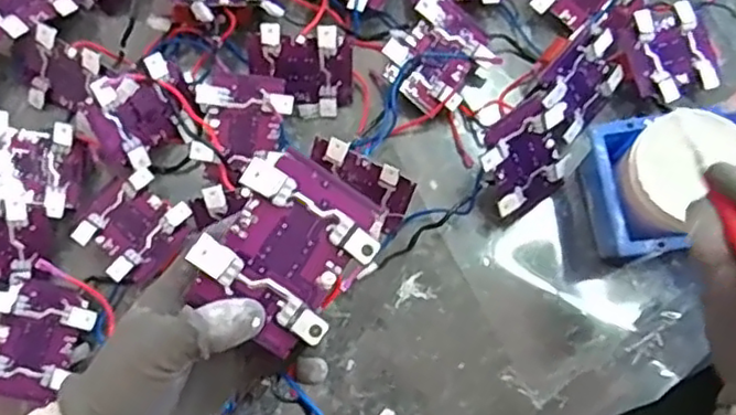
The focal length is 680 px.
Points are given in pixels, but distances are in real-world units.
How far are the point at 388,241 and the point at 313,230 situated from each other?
255 mm

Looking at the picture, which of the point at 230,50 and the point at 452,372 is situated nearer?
the point at 452,372

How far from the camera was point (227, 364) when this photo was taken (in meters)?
0.40

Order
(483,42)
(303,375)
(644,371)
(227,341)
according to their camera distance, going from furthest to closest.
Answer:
(483,42)
(644,371)
(303,375)
(227,341)

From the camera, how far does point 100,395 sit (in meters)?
0.35

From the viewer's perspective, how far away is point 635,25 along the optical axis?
0.63 metres

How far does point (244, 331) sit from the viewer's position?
1.159 ft

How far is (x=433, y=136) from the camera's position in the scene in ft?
2.16

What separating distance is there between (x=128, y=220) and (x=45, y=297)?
3.78 inches

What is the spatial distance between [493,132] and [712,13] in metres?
0.30

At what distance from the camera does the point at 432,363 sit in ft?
1.99

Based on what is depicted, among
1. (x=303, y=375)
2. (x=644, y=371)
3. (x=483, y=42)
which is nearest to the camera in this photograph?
(x=303, y=375)

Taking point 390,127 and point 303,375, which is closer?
point 303,375

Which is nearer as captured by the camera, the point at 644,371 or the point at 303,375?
the point at 303,375

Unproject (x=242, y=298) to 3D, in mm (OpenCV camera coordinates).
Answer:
(-66, 48, 361)

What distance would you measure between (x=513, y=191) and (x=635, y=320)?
0.511 feet

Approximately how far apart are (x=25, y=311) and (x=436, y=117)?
1.344ft

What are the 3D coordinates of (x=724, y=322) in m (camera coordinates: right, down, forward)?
(0.196, 0.063, 0.375)

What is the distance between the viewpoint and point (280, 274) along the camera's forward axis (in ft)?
1.22

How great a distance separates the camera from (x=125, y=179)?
24.53 inches

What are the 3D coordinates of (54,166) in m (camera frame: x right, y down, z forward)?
(-0.284, -0.037, 0.620)

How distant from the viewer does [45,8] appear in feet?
2.17

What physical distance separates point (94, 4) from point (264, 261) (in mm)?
459
